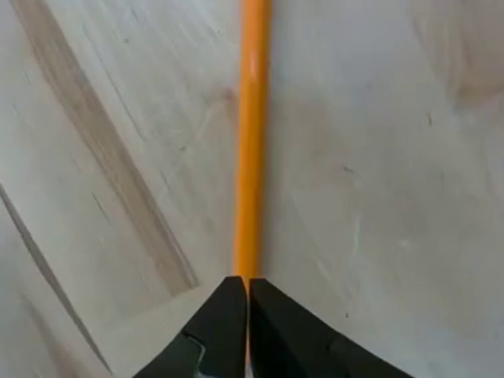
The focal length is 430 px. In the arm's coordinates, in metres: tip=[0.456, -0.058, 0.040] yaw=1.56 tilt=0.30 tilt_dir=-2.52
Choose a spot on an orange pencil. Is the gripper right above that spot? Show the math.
Orange pencil: pixel (242, 257)
Going straight down, the gripper lands at: (253, 273)
Error right in the image: about -0.003 m
Error up in the image: about 0.006 m
Image right, in the arm's axes = (cos(yaw), sin(yaw)) = (cos(1.56), sin(1.56)) = (0.011, 1.000)
Image up, in the arm's axes = (-sin(yaw), cos(yaw)) = (-1.000, 0.011)
Move = error right * image right + error up * image up = -0.003 * (0.011, 1.000) + 0.006 * (-1.000, 0.011) = (-0.006, -0.003) m
Target = tip + move = (0.456, -0.058) + (-0.006, -0.003) = (0.450, -0.061) m
Length of the move = sqrt((-0.006)^2 + (-0.003)^2) = 0.007 m
Lined up (within 0.02 m)? 0.007 < 0.02, so yes
